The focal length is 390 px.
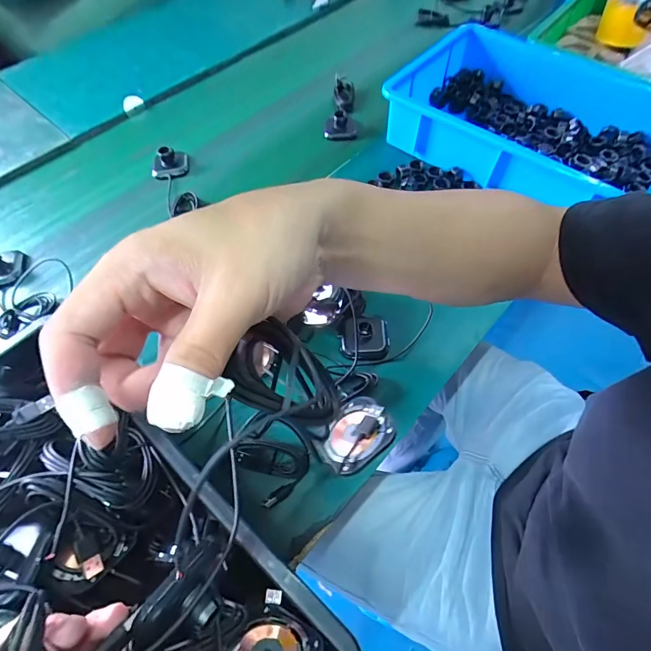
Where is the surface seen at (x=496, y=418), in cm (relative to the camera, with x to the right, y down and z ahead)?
(24.5, 13.4, 55.8)

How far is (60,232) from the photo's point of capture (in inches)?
23.27

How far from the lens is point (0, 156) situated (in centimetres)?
66.0

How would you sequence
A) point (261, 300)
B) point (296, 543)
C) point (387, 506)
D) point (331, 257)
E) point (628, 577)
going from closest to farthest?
point (261, 300)
point (331, 257)
point (628, 577)
point (296, 543)
point (387, 506)

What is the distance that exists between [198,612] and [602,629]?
0.294 metres

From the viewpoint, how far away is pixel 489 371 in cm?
65.3

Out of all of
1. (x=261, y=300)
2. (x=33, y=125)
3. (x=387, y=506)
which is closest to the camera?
(x=261, y=300)

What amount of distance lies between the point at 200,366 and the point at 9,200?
0.692m

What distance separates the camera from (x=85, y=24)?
4.658ft

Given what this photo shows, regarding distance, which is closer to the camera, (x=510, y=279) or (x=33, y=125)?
(x=510, y=279)

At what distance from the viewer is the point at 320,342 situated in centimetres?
47.6

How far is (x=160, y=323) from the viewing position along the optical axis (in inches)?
6.80

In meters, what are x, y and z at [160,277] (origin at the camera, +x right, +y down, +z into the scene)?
(-0.063, -0.018, 0.148)

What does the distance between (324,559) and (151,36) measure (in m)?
1.067

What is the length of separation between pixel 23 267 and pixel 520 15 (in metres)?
1.175

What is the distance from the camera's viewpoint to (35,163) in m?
0.659

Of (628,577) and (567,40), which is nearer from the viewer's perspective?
(628,577)

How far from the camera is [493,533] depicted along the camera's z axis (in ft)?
1.498

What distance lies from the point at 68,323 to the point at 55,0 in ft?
5.912

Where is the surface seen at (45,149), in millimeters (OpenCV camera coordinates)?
(-487, -305, 674)

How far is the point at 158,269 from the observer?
0.147 meters

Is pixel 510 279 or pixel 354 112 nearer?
pixel 510 279

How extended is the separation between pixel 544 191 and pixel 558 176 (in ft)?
0.112
